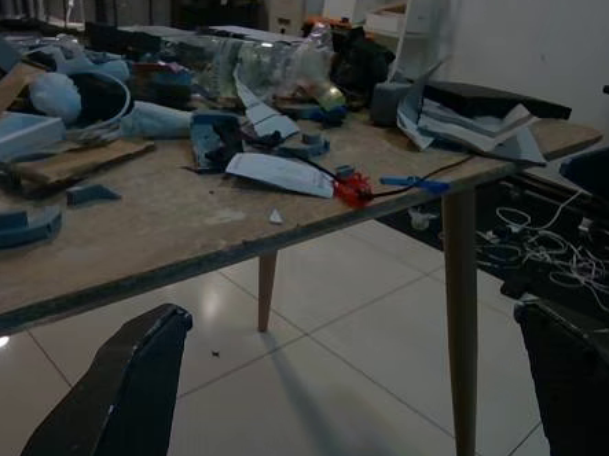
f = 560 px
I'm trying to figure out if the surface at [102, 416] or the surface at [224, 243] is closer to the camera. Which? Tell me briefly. The surface at [102, 416] is in front.
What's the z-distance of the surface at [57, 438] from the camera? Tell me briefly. The surface at [57, 438] sits about 2.8 in away.
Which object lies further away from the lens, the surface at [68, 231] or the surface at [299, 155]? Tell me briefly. The surface at [299, 155] is further.
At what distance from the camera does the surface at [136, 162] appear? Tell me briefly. Its depth is about 19.6 in.
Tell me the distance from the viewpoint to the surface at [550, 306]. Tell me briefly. 4.0 in or so.
